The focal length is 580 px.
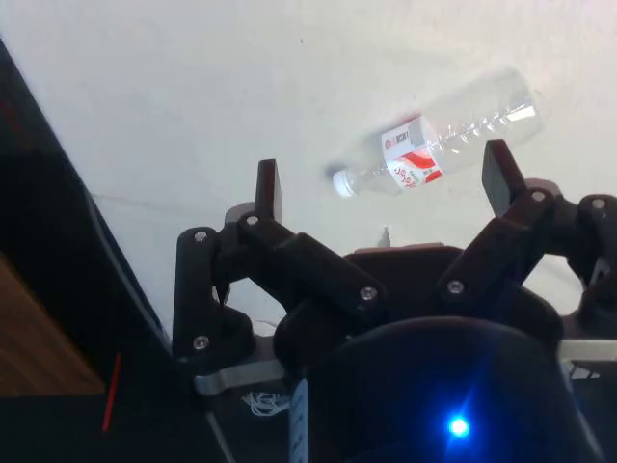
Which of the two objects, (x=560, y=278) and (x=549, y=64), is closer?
(x=549, y=64)

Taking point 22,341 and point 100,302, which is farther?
point 100,302

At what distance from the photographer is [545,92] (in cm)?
62.2

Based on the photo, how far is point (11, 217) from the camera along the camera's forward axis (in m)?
1.419

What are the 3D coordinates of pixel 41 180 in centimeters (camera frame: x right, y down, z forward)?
(-64.9, -14.7, 142.8)

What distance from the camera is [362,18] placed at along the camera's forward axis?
1.813ft

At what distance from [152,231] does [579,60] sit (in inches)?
21.56

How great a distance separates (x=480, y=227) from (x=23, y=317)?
82.1cm

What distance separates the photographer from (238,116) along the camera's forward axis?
63.8 centimetres

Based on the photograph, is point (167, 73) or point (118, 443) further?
point (118, 443)

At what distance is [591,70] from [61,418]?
123.1 centimetres

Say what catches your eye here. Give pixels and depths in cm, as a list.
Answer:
- bottle (439, 144): 60.0 cm

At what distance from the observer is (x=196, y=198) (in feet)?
2.424

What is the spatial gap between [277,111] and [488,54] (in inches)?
8.74

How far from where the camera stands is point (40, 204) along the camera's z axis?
143.7cm

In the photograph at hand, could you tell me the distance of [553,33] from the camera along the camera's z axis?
1.864ft

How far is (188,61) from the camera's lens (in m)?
0.585

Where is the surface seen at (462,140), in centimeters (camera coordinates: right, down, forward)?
(15.3, -10.2, 59.4)
